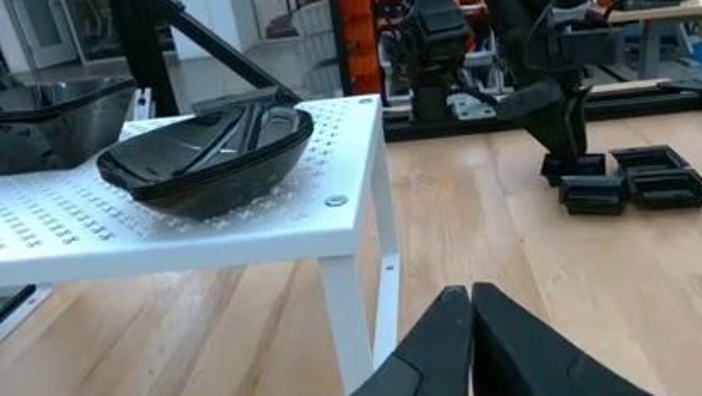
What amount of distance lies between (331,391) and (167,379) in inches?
4.40

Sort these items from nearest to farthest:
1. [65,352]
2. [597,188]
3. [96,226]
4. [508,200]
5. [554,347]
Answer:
[554,347] < [96,226] < [65,352] < [597,188] < [508,200]

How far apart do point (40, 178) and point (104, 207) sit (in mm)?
91

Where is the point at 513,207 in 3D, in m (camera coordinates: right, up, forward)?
(0.155, -0.009, 0.510)

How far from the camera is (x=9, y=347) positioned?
431 mm

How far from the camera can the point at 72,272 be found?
0.234 m

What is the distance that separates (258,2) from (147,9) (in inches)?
164.11

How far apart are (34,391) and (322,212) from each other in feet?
0.886

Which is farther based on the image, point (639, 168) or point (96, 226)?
point (639, 168)

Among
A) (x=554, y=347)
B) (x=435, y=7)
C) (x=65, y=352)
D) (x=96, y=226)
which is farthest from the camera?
(x=435, y=7)

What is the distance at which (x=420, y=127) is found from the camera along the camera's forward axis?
0.733 meters

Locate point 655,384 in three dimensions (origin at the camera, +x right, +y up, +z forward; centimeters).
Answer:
(16.8, -10.3, 28.3)

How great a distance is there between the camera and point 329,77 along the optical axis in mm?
2862

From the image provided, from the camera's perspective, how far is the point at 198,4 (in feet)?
14.600

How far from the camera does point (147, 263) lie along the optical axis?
0.229 m

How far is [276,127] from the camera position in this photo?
252 mm

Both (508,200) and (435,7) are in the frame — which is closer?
(508,200)

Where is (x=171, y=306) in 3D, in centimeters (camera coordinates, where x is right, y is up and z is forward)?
(-13.9, -8.5, 44.4)

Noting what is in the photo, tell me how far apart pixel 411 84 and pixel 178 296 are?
1.350 feet

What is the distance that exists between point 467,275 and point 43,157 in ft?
0.958

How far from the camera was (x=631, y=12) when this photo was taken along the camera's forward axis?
2.059 metres

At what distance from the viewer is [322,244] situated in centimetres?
21.8

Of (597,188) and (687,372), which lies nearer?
(687,372)
